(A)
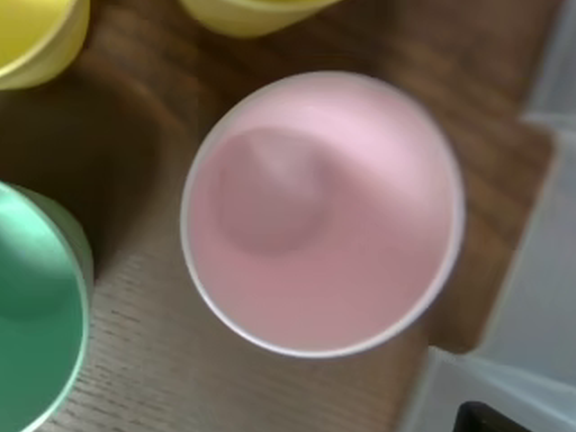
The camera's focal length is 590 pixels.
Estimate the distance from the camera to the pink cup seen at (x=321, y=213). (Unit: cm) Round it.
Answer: approx. 25 centimetres
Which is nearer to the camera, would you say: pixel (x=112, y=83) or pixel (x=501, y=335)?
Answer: pixel (x=112, y=83)
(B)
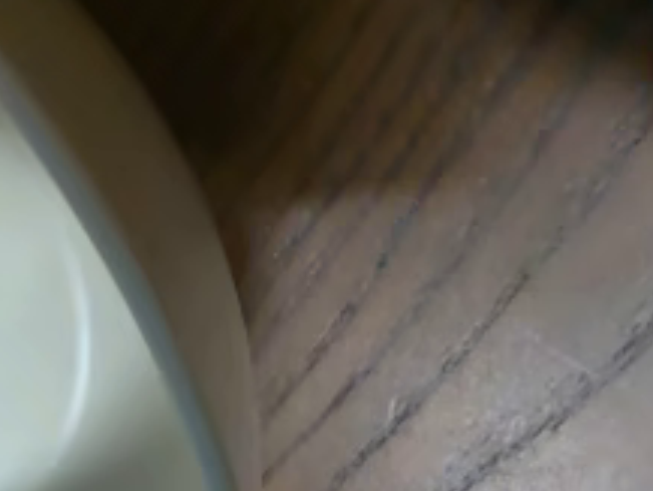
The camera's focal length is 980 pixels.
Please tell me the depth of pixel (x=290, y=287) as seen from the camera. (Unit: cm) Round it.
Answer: approx. 14 centimetres
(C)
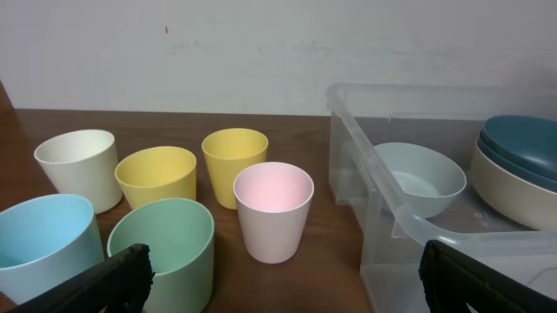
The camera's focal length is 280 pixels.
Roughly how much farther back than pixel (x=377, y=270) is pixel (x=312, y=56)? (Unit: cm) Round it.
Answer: approx. 30 centimetres
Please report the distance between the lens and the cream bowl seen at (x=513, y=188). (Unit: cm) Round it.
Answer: approx. 31 centimetres
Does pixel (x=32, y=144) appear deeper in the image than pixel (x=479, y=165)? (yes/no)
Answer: yes
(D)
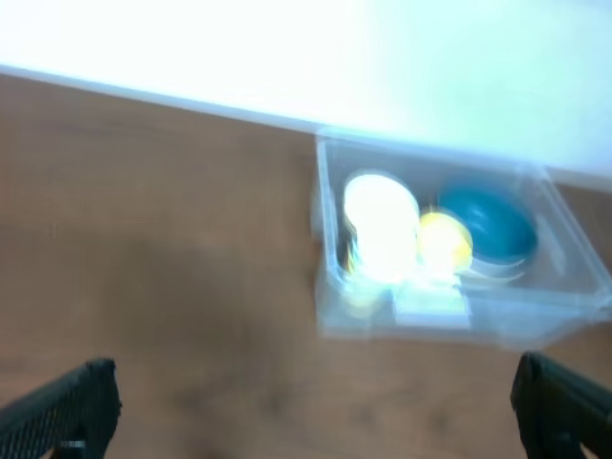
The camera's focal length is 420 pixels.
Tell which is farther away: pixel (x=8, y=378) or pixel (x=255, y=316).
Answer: pixel (x=255, y=316)
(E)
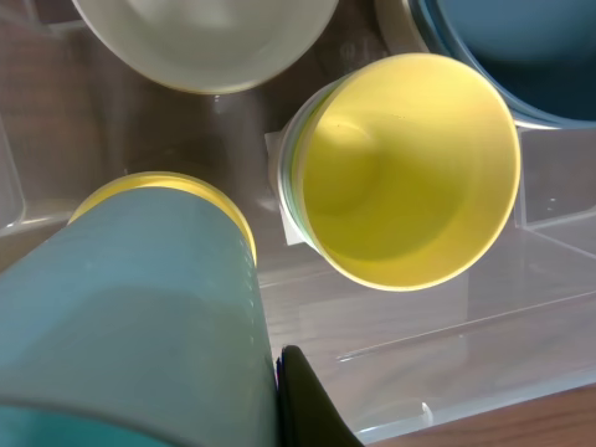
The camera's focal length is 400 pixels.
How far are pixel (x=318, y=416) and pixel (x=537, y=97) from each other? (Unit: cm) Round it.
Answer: approx. 22 centimetres
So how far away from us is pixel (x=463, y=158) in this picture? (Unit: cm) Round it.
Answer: approx. 16 centimetres
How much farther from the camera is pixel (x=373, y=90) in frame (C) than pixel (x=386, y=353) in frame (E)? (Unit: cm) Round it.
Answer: 7 centimetres
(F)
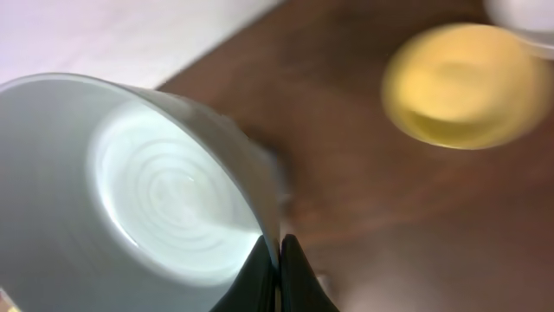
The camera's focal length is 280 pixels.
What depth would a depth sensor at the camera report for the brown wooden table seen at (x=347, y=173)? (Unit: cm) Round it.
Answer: approx. 34 centimetres
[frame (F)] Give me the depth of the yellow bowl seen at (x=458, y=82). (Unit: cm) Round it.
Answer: approx. 30 centimetres
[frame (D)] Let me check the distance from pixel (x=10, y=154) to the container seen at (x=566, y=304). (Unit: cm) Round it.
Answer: approx. 83 centimetres
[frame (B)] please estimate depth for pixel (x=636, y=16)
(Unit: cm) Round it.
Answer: approx. 12 centimetres
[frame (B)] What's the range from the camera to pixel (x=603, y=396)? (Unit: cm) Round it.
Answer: approx. 13 centimetres
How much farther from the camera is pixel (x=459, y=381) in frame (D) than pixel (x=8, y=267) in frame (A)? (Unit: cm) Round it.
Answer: 33 centimetres
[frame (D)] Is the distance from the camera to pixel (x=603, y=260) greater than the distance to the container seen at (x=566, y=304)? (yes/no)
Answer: yes
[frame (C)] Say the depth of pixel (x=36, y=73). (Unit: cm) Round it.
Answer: approx. 56 centimetres
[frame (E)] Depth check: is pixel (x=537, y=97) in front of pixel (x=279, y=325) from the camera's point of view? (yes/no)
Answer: yes
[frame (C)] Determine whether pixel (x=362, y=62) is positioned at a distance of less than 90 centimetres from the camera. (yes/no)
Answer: yes
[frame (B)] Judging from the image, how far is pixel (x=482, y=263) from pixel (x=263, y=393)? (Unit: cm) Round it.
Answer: approx. 4 centimetres
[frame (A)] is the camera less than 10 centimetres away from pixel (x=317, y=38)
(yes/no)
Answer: no
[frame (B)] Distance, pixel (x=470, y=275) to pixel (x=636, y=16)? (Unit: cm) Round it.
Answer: approx. 4 centimetres
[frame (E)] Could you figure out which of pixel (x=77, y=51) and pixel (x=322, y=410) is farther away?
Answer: pixel (x=77, y=51)
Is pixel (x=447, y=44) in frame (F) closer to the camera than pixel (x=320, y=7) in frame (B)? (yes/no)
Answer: no
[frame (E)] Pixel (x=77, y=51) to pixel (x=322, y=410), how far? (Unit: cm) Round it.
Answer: approx. 24 centimetres
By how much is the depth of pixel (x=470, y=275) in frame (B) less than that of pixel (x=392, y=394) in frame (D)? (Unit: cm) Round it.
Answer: 39 centimetres
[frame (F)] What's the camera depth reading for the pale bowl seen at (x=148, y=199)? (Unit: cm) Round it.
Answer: approx. 14 centimetres
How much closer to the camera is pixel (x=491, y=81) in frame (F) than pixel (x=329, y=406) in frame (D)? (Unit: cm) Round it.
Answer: 21 centimetres
